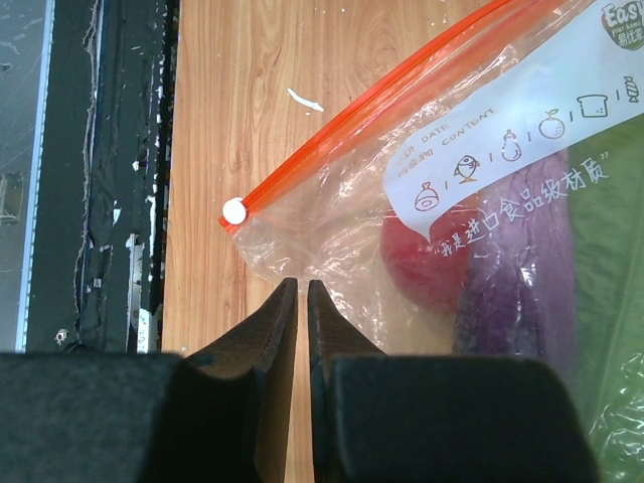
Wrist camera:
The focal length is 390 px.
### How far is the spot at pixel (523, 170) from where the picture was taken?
roughly 14.4 cm

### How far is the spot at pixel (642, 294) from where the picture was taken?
roughly 13.8 cm

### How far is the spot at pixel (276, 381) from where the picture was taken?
roughly 8.8 cm

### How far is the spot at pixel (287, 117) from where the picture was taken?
roughly 28.7 cm

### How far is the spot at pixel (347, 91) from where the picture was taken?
roughly 27.7 cm

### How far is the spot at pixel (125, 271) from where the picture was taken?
roughly 30.8 cm

